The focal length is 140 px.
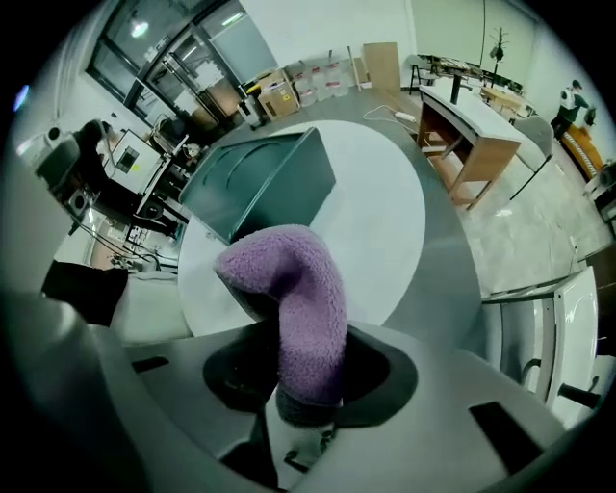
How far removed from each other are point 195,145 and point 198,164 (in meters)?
0.544

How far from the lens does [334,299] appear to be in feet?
0.230

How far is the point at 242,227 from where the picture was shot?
0.115m

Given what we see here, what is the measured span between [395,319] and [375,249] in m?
0.683

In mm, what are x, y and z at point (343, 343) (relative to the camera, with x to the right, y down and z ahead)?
(16, 51, 68)

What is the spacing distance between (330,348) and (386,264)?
96 mm

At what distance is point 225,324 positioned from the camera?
168 mm

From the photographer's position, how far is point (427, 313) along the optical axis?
56.0 cm

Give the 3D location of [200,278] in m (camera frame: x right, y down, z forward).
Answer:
(-0.200, 0.056, 0.221)

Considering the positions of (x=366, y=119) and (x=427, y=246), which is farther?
(x=366, y=119)

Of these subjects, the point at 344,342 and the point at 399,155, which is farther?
the point at 399,155

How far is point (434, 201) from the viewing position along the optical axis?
72.1 cm

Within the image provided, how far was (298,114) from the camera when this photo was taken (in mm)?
1736

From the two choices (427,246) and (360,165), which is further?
(427,246)

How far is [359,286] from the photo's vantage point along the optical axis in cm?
13.2

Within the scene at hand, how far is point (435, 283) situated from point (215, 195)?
89.2 centimetres

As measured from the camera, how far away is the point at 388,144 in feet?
0.592

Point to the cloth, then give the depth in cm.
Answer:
(294,298), 7.3 cm
